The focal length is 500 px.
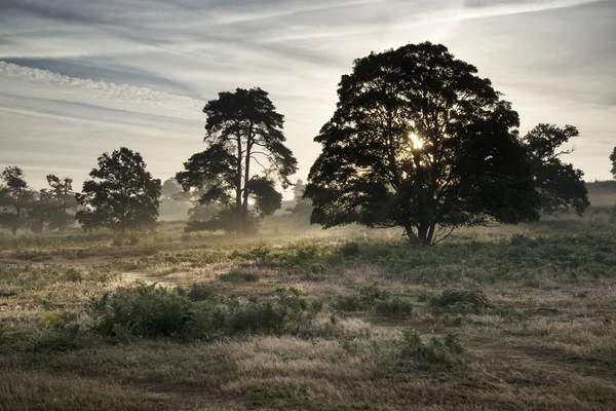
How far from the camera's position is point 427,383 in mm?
6977

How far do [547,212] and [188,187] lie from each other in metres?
36.3

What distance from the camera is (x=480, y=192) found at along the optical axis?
92.9ft

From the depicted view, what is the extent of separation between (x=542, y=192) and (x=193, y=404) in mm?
48618

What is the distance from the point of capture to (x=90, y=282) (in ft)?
61.2

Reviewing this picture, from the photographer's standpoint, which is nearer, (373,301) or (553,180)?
(373,301)

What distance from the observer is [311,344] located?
366 inches

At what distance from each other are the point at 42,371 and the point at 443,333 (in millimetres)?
7672

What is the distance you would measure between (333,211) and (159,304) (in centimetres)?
2153

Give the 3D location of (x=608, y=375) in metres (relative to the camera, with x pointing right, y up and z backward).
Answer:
(4.51, -2.55, -7.46)

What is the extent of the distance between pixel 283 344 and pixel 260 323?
1.93 meters

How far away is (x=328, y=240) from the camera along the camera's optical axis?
38.7 m

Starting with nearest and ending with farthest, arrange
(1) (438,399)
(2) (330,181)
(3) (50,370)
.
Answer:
(1) (438,399), (3) (50,370), (2) (330,181)

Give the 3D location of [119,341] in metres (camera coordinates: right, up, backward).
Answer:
(-3.61, -2.61, -9.54)

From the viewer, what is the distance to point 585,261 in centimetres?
2275

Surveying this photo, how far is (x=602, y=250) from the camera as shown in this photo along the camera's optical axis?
25.8 meters

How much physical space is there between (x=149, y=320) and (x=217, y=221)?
125ft

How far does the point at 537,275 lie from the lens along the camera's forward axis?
1973cm

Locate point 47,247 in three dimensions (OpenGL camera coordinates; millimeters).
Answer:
(-18945, -3027, -36219)

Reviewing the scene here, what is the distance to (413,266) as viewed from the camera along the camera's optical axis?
925 inches

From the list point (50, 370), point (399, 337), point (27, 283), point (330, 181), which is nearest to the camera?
point (50, 370)

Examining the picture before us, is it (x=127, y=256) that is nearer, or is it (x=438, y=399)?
(x=438, y=399)

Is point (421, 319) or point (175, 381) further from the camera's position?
point (421, 319)
